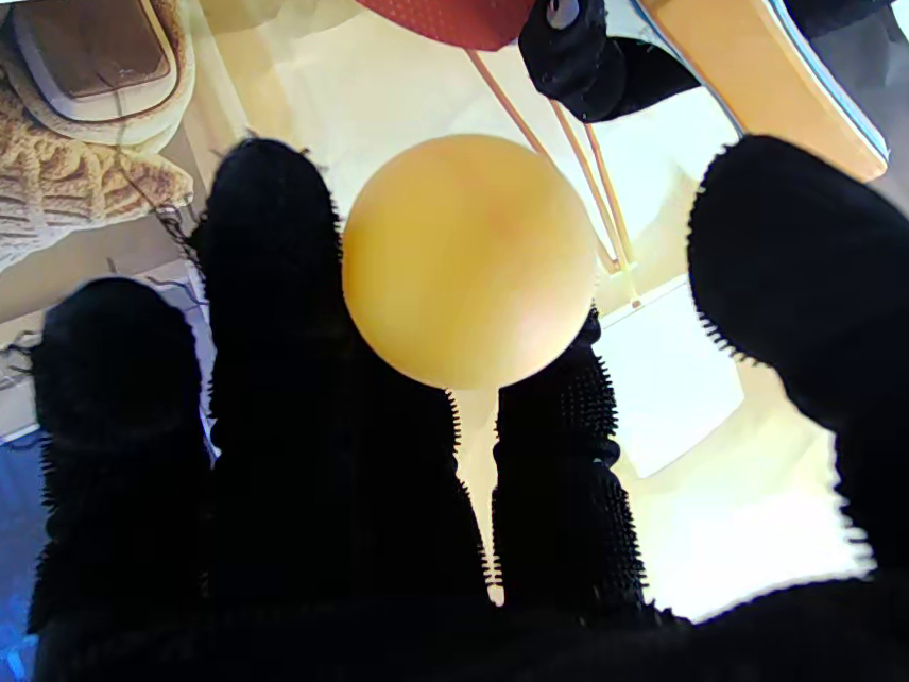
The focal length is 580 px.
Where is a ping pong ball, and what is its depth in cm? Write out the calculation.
Location: (468, 232)
Opposite edges: (469, 135), (469, 389)
Size in pixels = 389 - 135 = 254 px
Actual size ≈ 4.2 cm
Depth = focal length * actual size / size in pixels = 580 * 4.2 / 254 = 9.6 cm
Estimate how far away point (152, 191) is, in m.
0.451
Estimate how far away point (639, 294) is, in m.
0.627
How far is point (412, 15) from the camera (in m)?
0.168
